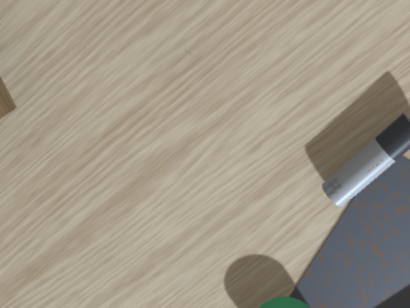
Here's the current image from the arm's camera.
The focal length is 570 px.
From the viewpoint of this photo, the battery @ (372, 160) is 12.6 inches away.
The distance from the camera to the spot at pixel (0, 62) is 13.7 inches.
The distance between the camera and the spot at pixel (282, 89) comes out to 13.0 inches.
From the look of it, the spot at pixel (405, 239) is 13.9 inches from the camera.
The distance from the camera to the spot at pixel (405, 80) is 12.5 inches.
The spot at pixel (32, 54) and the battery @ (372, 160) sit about 8.0 inches from each other.
